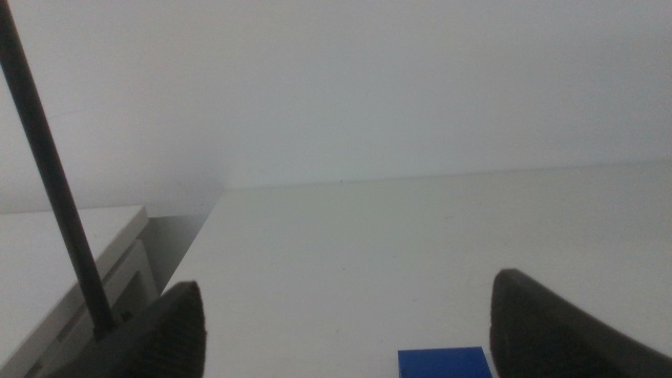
- Distance from the end of the fingers to the thin dark rod, please. Use inches.
= 14.6
- In this image, how far are the gripper's fingertips from the blue cube in inches?
= 7.0
